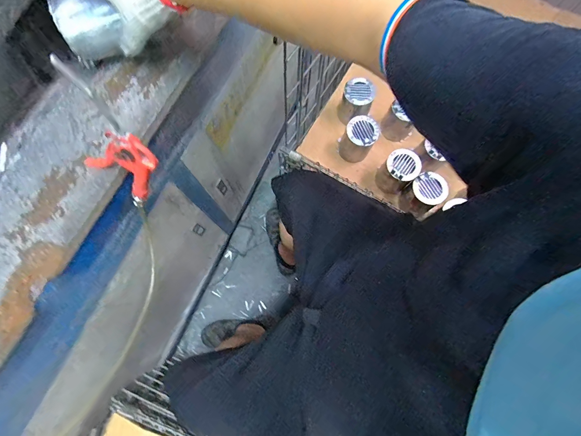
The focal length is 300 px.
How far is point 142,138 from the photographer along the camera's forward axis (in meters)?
0.421

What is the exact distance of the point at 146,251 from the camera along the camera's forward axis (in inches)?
23.40

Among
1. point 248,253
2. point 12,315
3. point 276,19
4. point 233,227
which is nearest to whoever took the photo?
point 276,19

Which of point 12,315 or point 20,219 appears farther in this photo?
point 20,219

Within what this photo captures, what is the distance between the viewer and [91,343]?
559 millimetres

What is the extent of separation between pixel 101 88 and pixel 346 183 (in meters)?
0.554

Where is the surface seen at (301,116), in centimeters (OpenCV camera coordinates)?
(3.2, -28.7, 85.5)

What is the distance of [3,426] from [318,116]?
952 millimetres

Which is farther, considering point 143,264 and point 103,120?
point 143,264

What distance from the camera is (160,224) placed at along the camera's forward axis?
0.615m

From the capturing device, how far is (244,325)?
1054 millimetres

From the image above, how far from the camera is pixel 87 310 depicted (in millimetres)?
507

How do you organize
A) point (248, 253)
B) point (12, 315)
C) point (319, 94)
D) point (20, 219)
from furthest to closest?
point (248, 253)
point (319, 94)
point (20, 219)
point (12, 315)

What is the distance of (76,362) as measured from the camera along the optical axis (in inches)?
21.00

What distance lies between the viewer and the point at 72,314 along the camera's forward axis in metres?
0.475

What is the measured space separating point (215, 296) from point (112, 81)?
34.56 inches

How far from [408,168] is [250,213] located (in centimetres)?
66.6

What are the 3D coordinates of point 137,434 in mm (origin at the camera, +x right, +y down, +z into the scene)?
(-314, 445, 623)

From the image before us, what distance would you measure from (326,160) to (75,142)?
2.091ft

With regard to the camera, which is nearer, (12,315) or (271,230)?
(12,315)

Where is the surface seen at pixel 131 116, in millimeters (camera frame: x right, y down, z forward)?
(-229, -147, 437)

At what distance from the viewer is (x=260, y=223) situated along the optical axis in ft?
4.021

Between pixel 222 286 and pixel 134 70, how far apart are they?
2.860 ft
